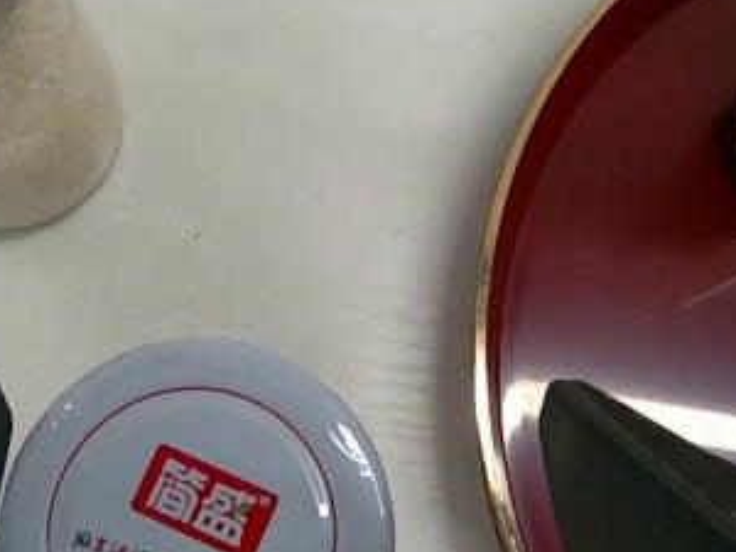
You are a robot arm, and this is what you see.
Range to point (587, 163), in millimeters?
Relative to the camera, point (587, 163) sits at a depth of 267 millimeters.
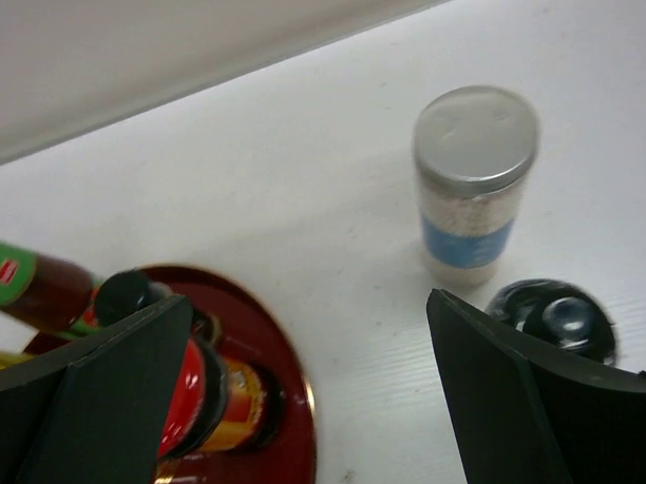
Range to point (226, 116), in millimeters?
Relative to the camera, point (226, 116) sits at a depth of 467 millimeters.
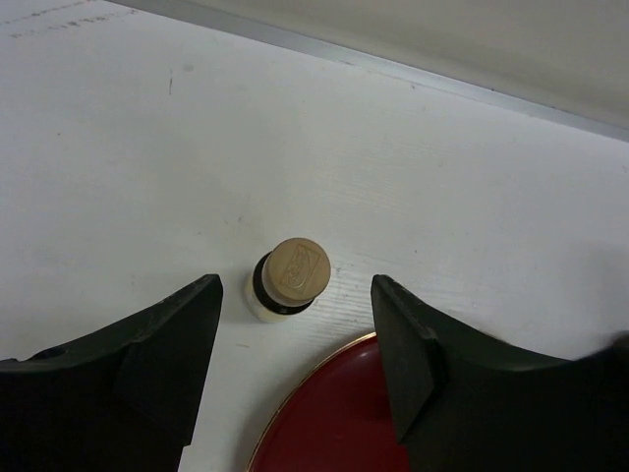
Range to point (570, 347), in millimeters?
Relative to the camera, point (570, 347) sits at a depth of 351 millimeters.
